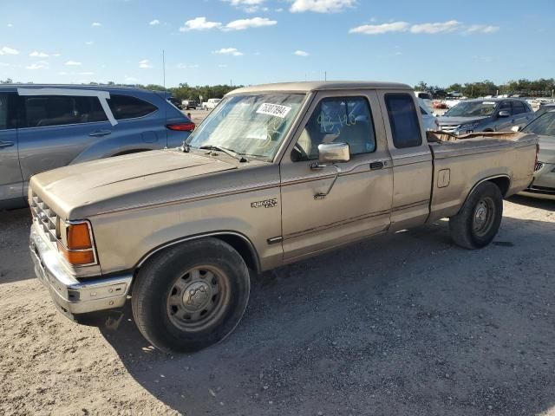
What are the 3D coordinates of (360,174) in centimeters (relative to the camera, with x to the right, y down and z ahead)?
(74, -30, 390)

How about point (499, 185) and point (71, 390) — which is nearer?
point (71, 390)

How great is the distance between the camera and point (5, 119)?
5.90 m

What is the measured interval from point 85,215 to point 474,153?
4117 millimetres

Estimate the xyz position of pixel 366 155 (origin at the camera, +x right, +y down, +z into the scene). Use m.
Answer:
(0.81, -0.48, 4.00)

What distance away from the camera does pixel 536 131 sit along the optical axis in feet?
27.0

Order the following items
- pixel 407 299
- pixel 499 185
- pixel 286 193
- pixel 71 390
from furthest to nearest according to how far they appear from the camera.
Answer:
1. pixel 499 185
2. pixel 407 299
3. pixel 286 193
4. pixel 71 390

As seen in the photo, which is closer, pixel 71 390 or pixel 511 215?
pixel 71 390

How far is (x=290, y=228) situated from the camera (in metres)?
3.55

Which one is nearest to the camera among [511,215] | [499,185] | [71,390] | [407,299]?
[71,390]

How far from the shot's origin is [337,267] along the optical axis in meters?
4.84

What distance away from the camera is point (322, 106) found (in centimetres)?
376

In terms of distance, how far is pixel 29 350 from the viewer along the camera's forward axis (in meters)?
3.33

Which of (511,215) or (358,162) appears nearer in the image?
(358,162)

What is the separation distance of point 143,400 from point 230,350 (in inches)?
29.1

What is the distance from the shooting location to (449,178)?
4.70 metres

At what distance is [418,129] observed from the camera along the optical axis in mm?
4457

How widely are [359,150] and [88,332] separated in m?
2.81

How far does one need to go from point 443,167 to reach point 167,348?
128 inches

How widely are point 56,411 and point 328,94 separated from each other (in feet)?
10.2

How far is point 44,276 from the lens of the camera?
3.12 meters

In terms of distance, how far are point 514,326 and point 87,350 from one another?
3.44 meters

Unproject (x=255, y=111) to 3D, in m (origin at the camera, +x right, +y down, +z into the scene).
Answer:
(-0.20, -0.87, 3.93)
